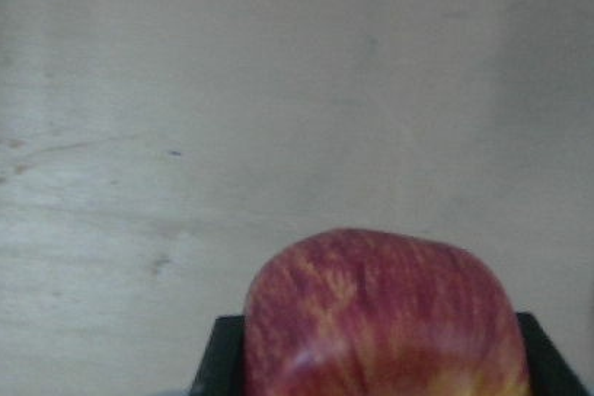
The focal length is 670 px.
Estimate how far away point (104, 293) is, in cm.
35.7
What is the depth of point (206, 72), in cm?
34.1
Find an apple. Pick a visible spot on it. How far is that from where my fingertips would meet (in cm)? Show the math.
Where the fingertips would meet: pixel (374, 353), depth ≈ 16.0 cm
Apple: pixel (383, 344), depth ≈ 11.9 cm
Ahead = object depth − fingertip depth = 11.9 − 16.0 = -4.1 cm
Right of the fingertips ≈ -0.1 cm
Down from the fingertips ≈ -1.7 cm
Distance = √(ahead² + right² + down²) = √((-4.1)² + (-0.1)² + (-1.7)²) = 4.4 cm
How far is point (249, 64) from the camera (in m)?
0.34
